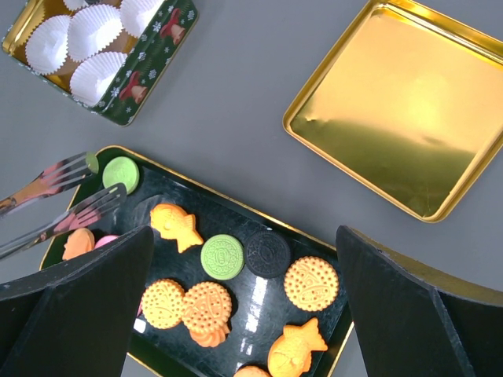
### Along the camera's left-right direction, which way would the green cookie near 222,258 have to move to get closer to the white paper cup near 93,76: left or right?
left

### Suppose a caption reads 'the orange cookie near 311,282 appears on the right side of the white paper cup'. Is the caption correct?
yes

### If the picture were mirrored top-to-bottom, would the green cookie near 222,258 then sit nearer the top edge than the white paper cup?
yes

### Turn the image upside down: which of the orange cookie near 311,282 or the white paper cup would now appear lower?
the white paper cup

